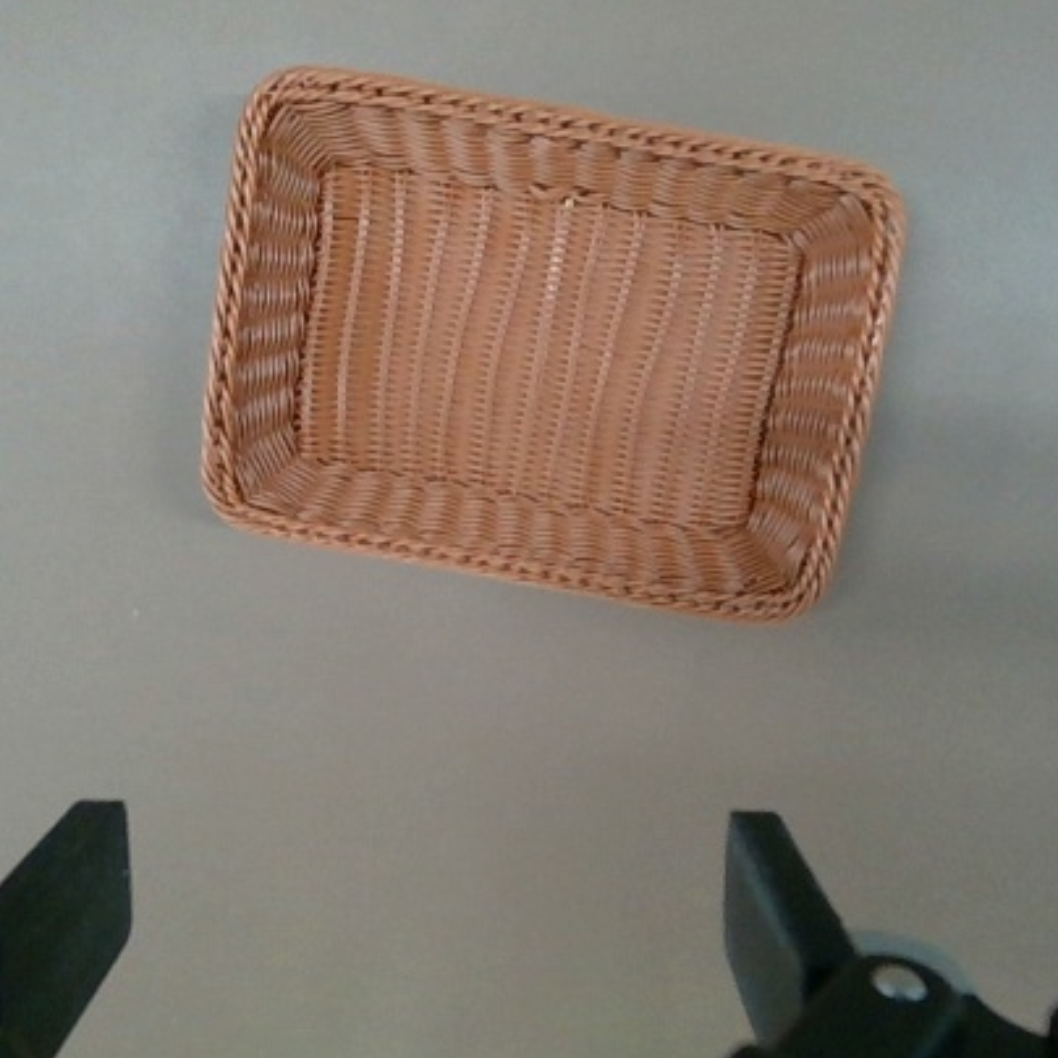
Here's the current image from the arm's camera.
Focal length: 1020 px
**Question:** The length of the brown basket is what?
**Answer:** about 13.5 inches

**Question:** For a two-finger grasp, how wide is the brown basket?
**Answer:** about 9.6 inches

